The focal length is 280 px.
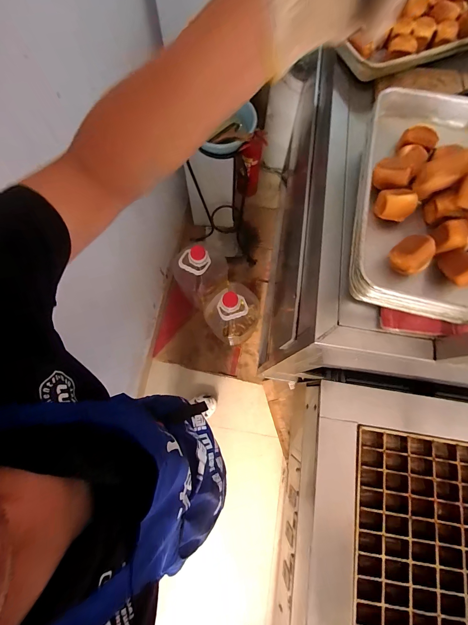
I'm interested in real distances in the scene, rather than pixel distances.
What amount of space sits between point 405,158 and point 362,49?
330mm

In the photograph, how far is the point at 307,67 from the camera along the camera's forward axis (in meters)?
1.197

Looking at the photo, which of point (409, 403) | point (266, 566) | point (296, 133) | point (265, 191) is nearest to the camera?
point (409, 403)

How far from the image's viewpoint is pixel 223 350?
146.2 cm

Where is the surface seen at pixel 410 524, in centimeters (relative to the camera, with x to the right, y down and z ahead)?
(44.0, 52.7, 69.0)

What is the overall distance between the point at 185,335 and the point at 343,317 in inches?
41.63

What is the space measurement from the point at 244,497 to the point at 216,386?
533 mm

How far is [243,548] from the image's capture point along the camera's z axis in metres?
1.249

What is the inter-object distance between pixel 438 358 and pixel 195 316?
1.112m

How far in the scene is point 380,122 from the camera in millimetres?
547

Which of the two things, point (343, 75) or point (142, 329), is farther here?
point (142, 329)

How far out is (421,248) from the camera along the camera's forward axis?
16.16 inches

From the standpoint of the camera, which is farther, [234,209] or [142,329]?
[234,209]

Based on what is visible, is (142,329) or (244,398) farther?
(244,398)

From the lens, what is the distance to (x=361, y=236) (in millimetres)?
429

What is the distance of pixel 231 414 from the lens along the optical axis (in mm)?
1435

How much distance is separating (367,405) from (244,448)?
2.701 ft

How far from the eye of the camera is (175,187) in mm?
1376

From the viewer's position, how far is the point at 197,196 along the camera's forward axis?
59.54 inches

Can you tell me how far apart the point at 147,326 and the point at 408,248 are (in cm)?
110.7

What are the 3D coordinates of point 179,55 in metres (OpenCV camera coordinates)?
(-0.043, -0.206, 0.222)

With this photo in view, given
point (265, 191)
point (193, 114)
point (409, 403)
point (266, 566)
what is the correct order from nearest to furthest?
point (193, 114) → point (409, 403) → point (266, 566) → point (265, 191)

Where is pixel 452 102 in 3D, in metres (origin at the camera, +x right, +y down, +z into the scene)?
(0.396, -0.381, 0.501)
